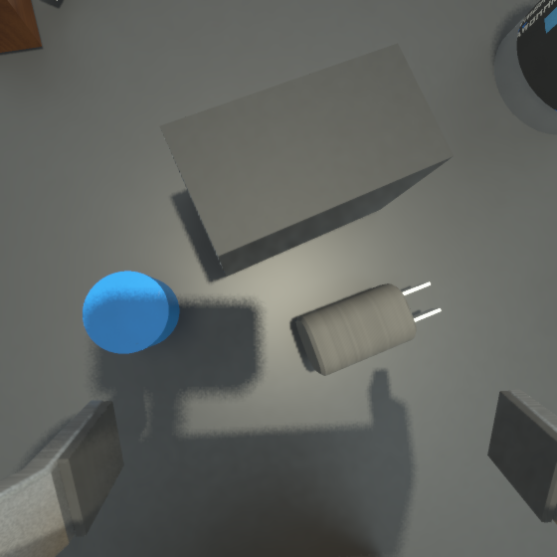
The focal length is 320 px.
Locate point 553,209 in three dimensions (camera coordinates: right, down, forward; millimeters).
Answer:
(152, -38, 176)

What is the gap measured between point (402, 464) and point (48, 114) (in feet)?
0.769

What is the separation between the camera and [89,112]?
0.151 m

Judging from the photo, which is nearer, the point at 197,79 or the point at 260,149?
the point at 260,149

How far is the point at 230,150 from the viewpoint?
0.324ft

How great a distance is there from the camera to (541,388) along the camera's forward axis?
0.539ft

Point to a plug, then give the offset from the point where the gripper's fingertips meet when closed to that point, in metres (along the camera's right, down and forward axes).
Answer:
(358, 327), offset (0.025, -0.022, 0.041)

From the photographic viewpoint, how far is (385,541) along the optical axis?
0.147 meters

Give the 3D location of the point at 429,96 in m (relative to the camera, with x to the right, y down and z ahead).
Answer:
(0.082, -0.099, 0.174)

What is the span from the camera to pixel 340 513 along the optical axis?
0.146 m

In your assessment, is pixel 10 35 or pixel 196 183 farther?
pixel 10 35

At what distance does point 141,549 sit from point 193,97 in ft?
0.676

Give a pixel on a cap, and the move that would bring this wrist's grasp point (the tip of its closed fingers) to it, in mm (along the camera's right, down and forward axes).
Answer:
(129,312), offset (-65, -28, 34)

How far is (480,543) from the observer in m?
0.152

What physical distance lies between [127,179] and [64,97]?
0.049 metres

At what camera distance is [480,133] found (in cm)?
17.6

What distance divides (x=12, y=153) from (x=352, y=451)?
0.208 meters

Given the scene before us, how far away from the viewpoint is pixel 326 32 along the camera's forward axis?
0.171 meters

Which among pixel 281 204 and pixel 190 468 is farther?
pixel 190 468
